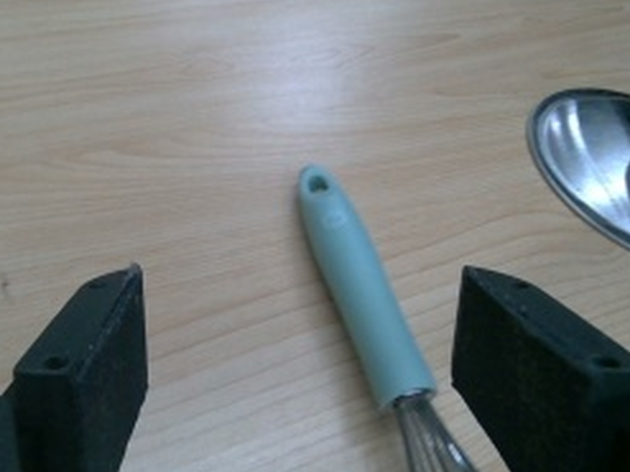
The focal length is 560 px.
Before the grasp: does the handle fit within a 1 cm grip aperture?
no

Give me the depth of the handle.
21.9 cm

